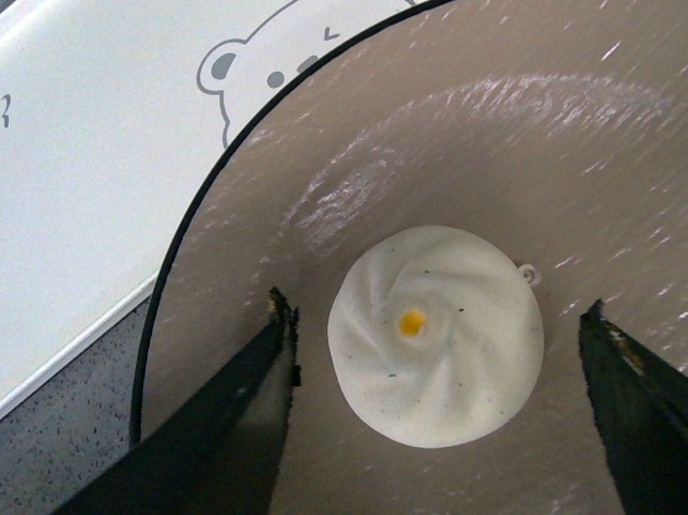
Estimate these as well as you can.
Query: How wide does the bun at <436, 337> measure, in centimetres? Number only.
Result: 5.4
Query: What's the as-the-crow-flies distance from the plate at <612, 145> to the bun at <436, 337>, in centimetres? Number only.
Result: 8.0
